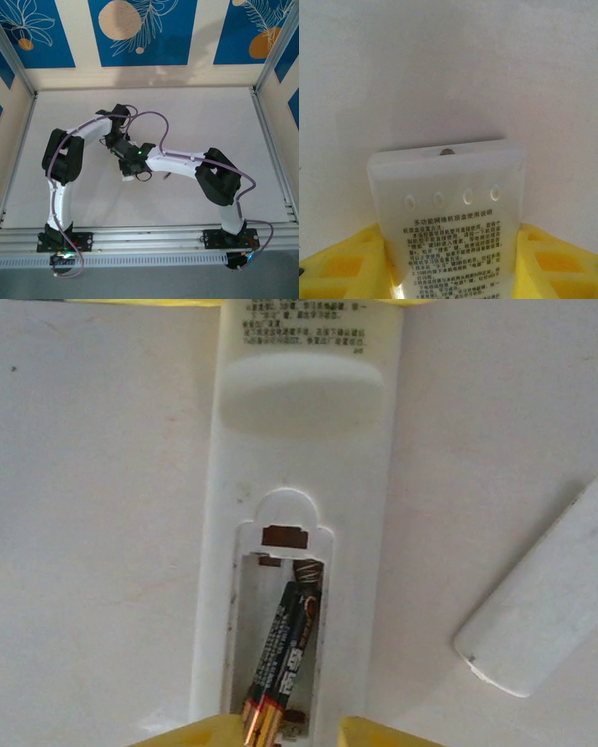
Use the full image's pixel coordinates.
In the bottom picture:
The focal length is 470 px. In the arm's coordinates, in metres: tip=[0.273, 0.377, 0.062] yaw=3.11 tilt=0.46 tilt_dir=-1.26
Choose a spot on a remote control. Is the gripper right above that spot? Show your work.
Remote control: at (299, 465)
Where the gripper would land: (307, 698)
Offset right in the image: about -0.003 m
Offset up in the image: about 0.060 m
Image right, in the arm's axes = (cos(yaw), sin(yaw)) = (cos(3.11), sin(3.11)) = (-1.000, 0.032)
Image up, in the arm's axes = (-sin(yaw), cos(yaw)) = (-0.032, -1.000)
Move = offset right * image right + offset up * image up = -0.003 * (-1.000, 0.032) + 0.060 * (-0.032, -1.000) = (0.001, -0.060) m
New position = tip + move = (0.273, 0.377) + (0.001, -0.060) = (0.274, 0.317) m
Length of the move = sqrt(0.001^2 + (-0.060)^2) = 0.060 m
Lined up (within 0.02 m)? 0.060 >= 0.02, so no
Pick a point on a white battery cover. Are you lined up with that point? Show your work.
White battery cover: at (559, 600)
Where the gripper would land: (307, 698)
Offset right in the image: about 0.065 m
Offset up in the image: about 0.025 m
Image right, in the arm's axes = (cos(yaw), sin(yaw)) = (cos(3.11), sin(3.11)) = (-1.000, 0.032)
Image up, in the arm's axes = (-sin(yaw), cos(yaw)) = (-0.032, -1.000)
Move = offset right * image right + offset up * image up = 0.065 * (-1.000, 0.032) + 0.025 * (-0.032, -1.000) = (-0.066, -0.023) m
New position = tip + move = (0.273, 0.377) + (-0.066, -0.023) = (0.207, 0.354) m
Length of the move = sqrt((-0.066)^2 + (-0.023)^2) = 0.070 m
Lined up (within 0.02 m)? 0.070 >= 0.02, so no
